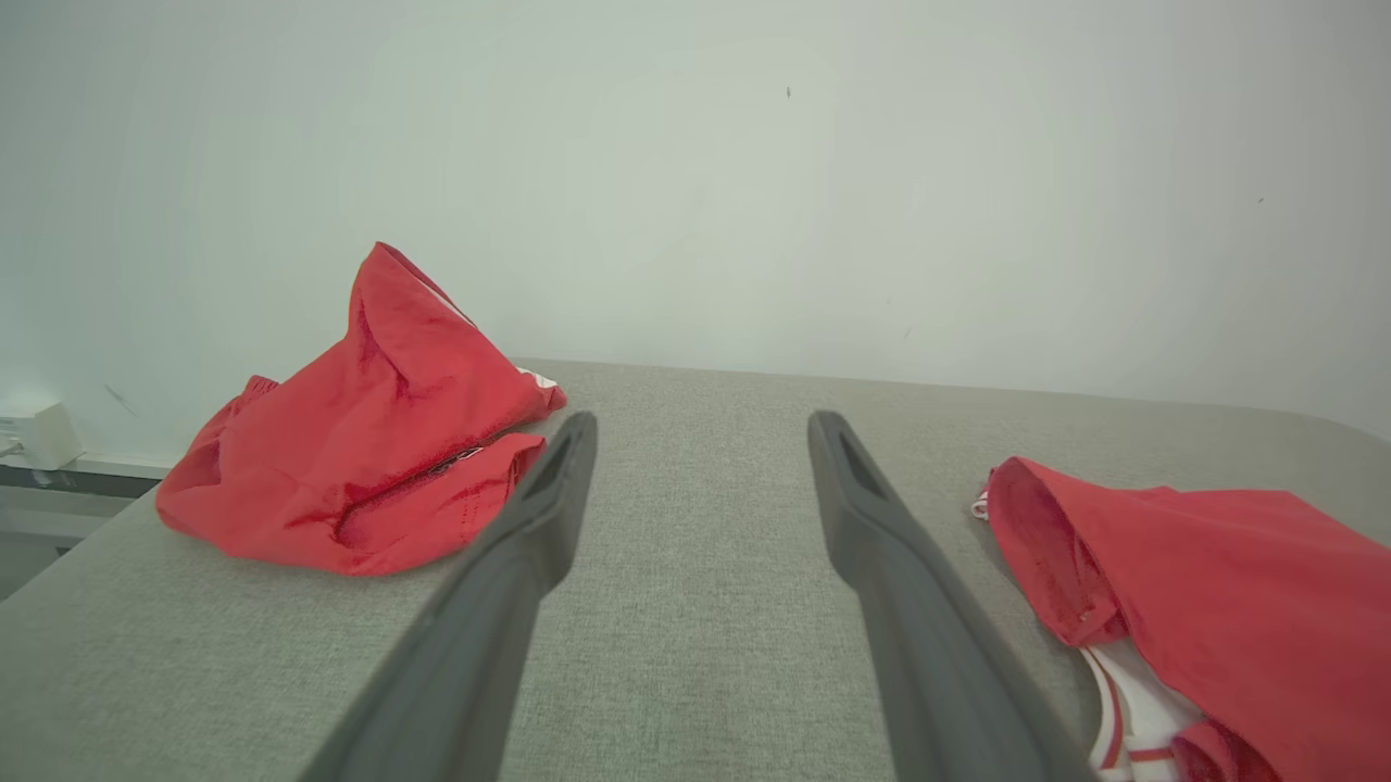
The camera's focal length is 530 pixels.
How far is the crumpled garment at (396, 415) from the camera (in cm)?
29.6
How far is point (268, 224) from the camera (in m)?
0.579
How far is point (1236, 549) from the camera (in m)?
0.227
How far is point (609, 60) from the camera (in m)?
0.521
